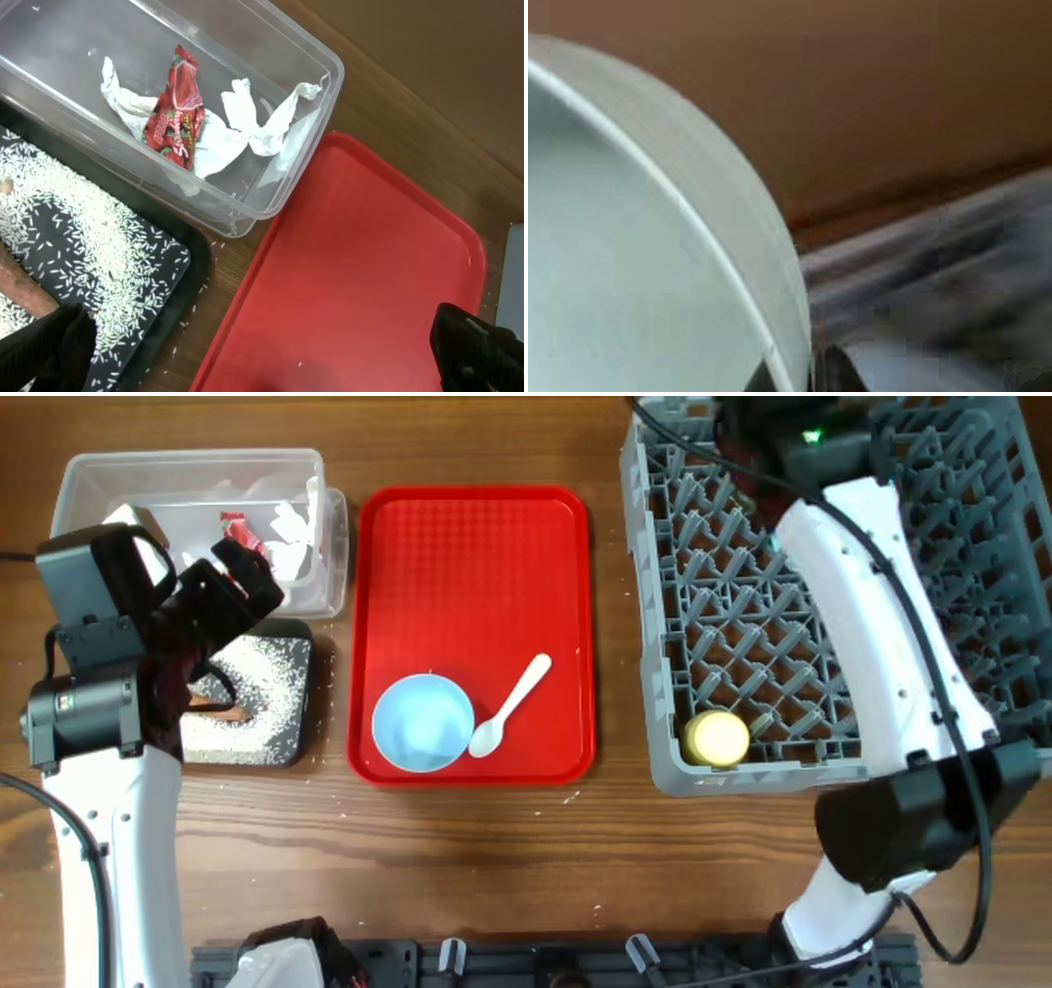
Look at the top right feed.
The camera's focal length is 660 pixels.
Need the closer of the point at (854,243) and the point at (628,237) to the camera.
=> The point at (628,237)
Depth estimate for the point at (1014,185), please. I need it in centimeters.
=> 51.3cm
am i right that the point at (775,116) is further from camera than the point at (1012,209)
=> No
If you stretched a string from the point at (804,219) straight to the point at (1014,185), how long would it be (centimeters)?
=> 16.8cm
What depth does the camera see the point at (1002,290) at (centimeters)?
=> 48.2cm
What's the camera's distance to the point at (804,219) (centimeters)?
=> 50.0cm
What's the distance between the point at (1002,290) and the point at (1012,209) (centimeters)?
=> 6.8cm
